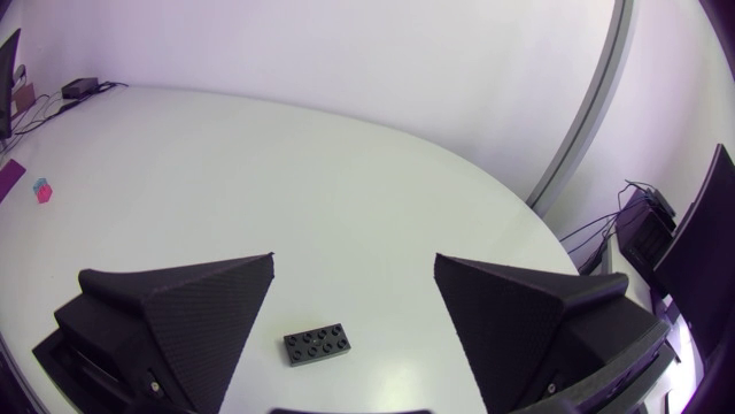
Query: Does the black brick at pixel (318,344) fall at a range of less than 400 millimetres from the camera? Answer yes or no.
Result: yes
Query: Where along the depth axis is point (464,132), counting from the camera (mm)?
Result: The camera is 727 millimetres from point (464,132).
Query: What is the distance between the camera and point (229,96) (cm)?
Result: Around 68.7 centimetres.
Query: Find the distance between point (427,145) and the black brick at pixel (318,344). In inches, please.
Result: About 23.0 inches, straight-line.
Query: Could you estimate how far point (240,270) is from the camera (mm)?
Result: 80 millimetres or so.
